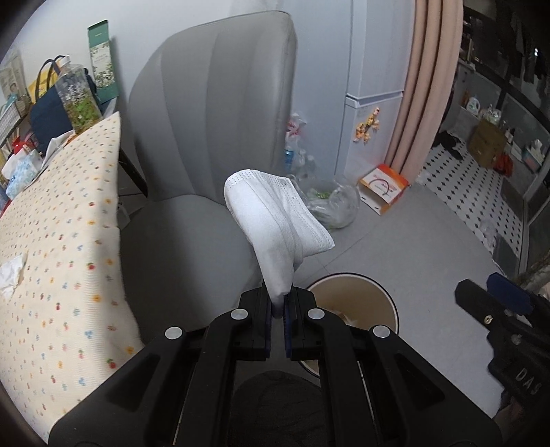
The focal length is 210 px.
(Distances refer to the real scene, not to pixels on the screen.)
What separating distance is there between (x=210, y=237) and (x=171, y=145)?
262 mm

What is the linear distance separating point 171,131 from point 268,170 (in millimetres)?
337

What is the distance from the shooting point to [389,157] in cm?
110.2

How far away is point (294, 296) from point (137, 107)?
57.4 cm

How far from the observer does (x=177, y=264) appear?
44.9 centimetres

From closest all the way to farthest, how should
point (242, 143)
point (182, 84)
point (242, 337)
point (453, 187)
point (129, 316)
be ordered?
point (242, 337) → point (129, 316) → point (242, 143) → point (182, 84) → point (453, 187)

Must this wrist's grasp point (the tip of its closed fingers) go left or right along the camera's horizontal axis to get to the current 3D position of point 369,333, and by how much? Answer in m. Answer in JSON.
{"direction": "right", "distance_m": 0.035}

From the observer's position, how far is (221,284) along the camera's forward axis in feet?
1.387

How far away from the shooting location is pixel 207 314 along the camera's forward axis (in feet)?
1.264

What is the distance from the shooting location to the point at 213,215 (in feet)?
1.746

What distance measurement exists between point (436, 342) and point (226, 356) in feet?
3.483

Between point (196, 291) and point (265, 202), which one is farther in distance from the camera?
point (196, 291)

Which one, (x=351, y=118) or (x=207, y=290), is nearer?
(x=207, y=290)

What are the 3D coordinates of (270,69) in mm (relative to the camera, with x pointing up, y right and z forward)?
(200, -6, 230)

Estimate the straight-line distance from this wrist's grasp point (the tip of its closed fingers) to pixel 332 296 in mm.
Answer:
456

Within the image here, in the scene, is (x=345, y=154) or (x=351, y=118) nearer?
(x=351, y=118)

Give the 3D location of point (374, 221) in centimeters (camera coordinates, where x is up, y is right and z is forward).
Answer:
(-0.8, 51.8, 101.9)

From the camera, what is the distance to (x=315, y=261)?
2.979 ft

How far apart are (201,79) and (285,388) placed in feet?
1.969

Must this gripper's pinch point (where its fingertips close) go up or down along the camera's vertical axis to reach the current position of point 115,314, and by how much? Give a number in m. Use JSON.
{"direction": "down", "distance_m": 0.043}

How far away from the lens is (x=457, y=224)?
3.174 feet

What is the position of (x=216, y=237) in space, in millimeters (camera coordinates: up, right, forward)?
(-41, -139, 492)

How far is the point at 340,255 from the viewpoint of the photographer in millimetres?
917

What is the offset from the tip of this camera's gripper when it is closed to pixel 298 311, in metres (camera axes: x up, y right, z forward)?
(-0.003, 0.010, -0.048)

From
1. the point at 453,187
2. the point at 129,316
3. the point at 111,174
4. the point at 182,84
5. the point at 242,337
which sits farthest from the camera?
the point at 453,187

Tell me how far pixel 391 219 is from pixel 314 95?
74.0 cm

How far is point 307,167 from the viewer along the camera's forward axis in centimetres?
100.9
